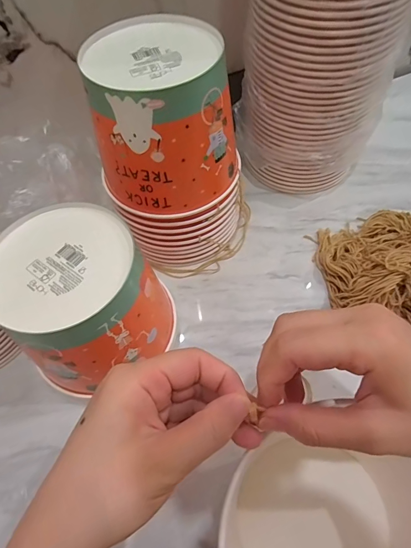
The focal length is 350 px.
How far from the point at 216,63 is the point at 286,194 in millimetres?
253

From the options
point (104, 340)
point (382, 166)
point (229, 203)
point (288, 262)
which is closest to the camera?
point (104, 340)

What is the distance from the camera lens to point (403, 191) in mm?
512

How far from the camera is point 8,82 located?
417mm

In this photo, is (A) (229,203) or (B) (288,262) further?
(B) (288,262)

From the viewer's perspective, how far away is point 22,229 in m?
0.323

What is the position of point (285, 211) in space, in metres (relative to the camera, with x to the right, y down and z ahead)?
(0.116, -0.091, 0.512)

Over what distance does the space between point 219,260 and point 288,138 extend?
18.0cm

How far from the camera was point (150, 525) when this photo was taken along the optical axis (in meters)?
0.323

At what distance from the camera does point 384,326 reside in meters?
0.179

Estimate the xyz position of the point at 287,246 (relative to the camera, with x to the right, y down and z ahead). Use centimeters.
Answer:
(10.9, -3.7, 47.5)

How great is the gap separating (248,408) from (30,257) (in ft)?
0.750

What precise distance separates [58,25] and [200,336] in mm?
388

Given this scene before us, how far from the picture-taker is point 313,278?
44.4 centimetres

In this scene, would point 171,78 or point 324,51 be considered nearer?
point 171,78

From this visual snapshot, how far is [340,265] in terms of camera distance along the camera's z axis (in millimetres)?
419

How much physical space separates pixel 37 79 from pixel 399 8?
396 millimetres

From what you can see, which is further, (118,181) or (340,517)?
(118,181)

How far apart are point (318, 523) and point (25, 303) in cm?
31.0

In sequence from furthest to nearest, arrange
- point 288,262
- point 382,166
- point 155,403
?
1. point 382,166
2. point 288,262
3. point 155,403

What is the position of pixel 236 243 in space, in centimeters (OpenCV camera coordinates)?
(4.2, -4.1, 47.9)

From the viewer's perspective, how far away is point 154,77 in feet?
1.018

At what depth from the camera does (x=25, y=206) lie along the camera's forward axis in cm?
41.2
